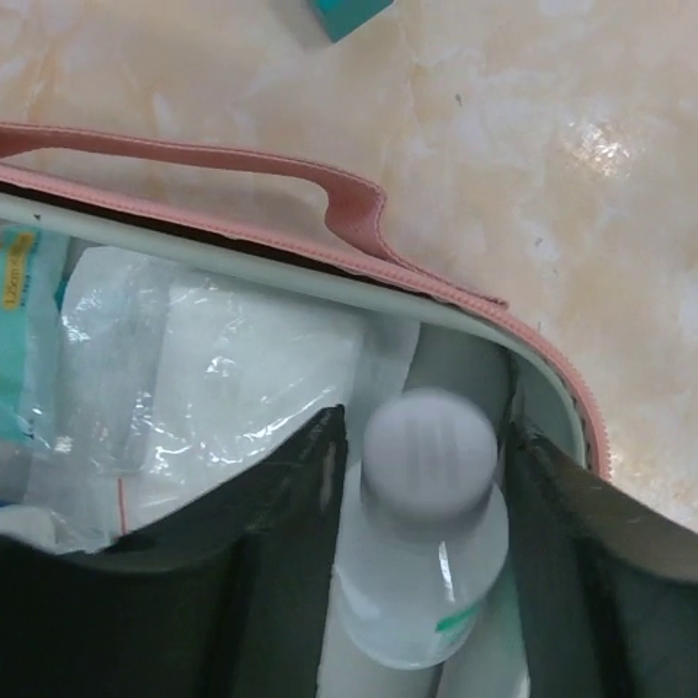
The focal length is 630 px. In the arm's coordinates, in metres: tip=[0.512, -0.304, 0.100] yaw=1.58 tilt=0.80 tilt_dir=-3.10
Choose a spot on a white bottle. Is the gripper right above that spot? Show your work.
White bottle: pixel (425, 519)
Where the gripper would land: (420, 430)
Gap right in the picture ≈ 0.002 m
Gap up in the picture ≈ -0.016 m
Picture right, in the arm's axes = (cos(yaw), sin(yaw)) = (cos(1.58), sin(1.58)) = (-0.009, 1.000)
Picture up, in the arm's axes = (-sin(yaw), cos(yaw)) = (-1.000, -0.009)
Move = gap right × picture right + gap up × picture up = 0.002 × (-0.009, 1.000) + (-0.016) × (-1.000, -0.009) = (0.016, 0.002) m
Target = tip + move = (0.512, -0.304) + (0.016, 0.002) = (0.528, -0.302) m
Length of the move = √(0.016² + 0.002²) = 0.016 m
Lined up (within 0.02 m)? 0.016 < 0.02, so yes
